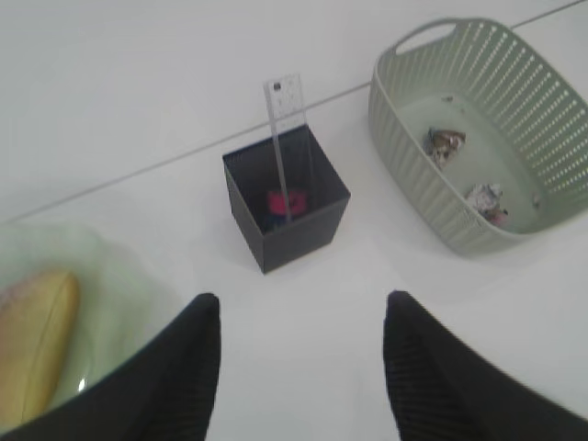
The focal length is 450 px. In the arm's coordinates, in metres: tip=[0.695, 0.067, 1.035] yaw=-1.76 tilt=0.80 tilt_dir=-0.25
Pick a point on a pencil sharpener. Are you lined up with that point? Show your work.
Pencil sharpener: at (286, 199)
Going straight down, the gripper lands at: (274, 385)
Error right in the picture ≈ 0.003 m
Error up in the picture ≈ 0.137 m
Picture right, in the arm's axes = (cos(yaw), sin(yaw)) = (cos(-1.76), sin(-1.76)) = (-0.188, -0.982)
Picture up, in the arm's axes = (-sin(yaw), cos(yaw)) = (0.982, -0.188)
Move = error right · picture right + error up · picture up = 0.003 · (-0.188, -0.982) + 0.137 · (0.982, -0.188) = (0.134, -0.029) m
New position = tip + move = (0.695, 0.067) + (0.134, -0.029) = (0.829, 0.038) m
Distance to move = √(0.134² + (-0.029)²) = 0.137 m
Lined up (within 0.02 m)? 0.137 ≥ 0.02, so no
